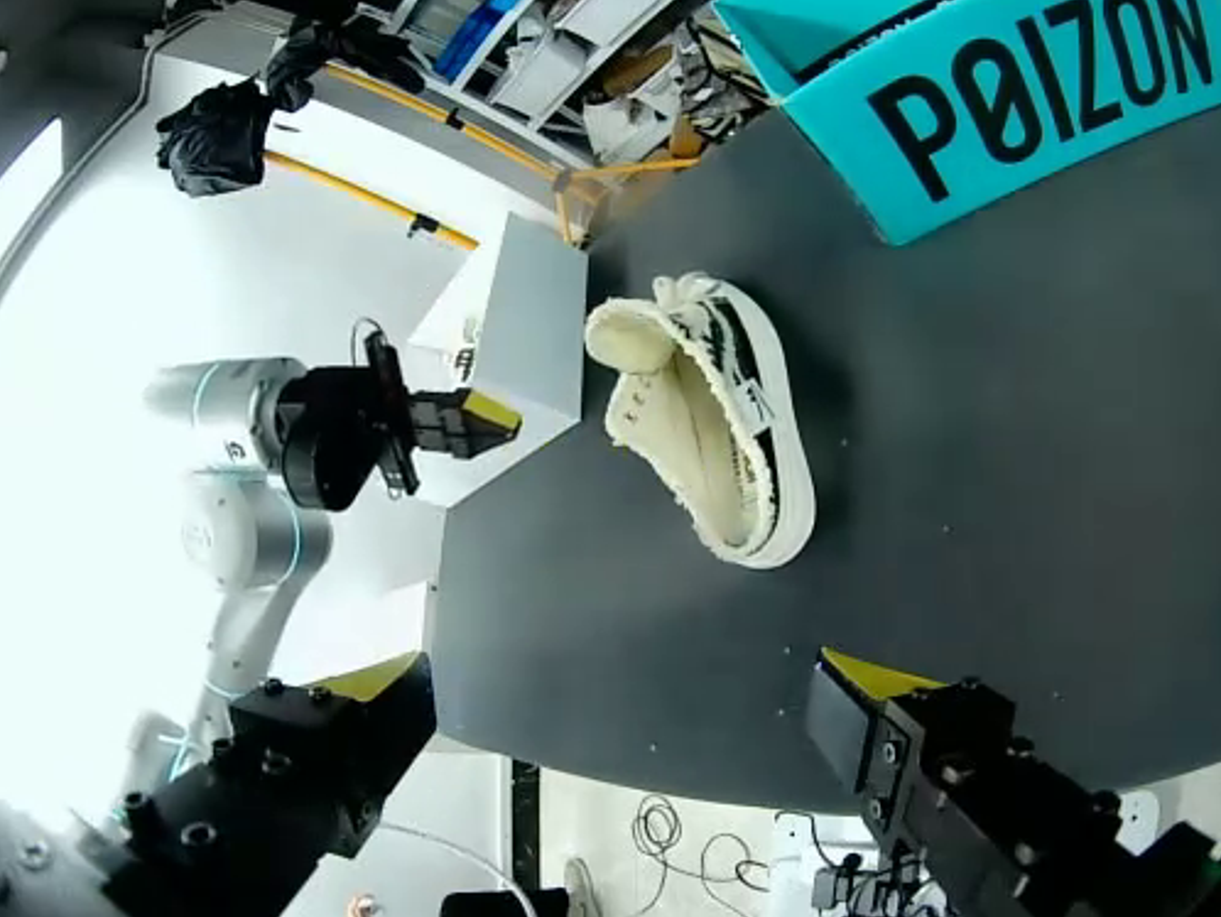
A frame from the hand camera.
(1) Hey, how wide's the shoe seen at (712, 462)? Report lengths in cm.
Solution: Roughly 12.5 cm.
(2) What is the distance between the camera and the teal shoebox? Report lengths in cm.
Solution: Roughly 19.8 cm.
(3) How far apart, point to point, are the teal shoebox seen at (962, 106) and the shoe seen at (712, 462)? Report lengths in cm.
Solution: Roughly 30.5 cm.
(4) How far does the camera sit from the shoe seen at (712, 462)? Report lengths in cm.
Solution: Roughly 36.7 cm.
